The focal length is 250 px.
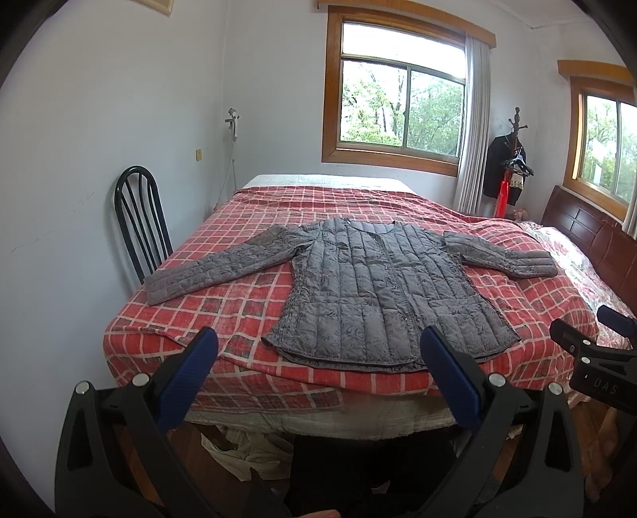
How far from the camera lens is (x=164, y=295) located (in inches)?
17.75

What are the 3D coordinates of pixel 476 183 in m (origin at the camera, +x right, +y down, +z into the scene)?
(1.652, -0.830, 2.112)

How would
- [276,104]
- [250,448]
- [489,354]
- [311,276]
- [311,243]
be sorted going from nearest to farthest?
[489,354]
[311,276]
[311,243]
[250,448]
[276,104]

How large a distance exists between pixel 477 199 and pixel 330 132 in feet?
5.592

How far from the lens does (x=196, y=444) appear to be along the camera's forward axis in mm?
782

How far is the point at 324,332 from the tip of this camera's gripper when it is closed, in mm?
254

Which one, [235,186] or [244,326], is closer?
[244,326]

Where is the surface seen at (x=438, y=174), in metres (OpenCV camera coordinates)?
(1.254, -0.924, 2.251)

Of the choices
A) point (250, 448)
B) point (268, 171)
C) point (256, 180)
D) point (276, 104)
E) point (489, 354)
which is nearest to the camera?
point (489, 354)

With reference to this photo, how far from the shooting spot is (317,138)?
2095 mm

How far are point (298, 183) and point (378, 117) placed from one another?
1.435 metres

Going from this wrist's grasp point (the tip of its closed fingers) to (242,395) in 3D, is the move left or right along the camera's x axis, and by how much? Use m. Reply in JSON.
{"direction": "left", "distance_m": 0.130}

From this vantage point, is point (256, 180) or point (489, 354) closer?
point (489, 354)

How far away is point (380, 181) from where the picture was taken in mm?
1499

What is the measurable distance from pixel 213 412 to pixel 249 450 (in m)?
0.651

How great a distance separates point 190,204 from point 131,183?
75.4cm

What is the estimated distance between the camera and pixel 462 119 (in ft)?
6.612

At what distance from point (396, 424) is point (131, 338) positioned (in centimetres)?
55.7

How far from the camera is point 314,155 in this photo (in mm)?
2177

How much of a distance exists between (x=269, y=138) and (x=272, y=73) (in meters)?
0.662

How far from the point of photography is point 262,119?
1.946 meters

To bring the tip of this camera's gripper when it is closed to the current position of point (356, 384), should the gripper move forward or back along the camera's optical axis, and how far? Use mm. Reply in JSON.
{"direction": "forward", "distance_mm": 198}

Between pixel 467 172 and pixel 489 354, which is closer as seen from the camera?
pixel 489 354

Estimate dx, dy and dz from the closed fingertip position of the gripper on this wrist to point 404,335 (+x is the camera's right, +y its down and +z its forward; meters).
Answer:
(0.134, 0.082, 0.230)

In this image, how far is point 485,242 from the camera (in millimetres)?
672

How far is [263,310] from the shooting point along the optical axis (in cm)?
45.1

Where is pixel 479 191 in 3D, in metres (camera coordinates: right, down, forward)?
(1.718, -0.764, 2.154)
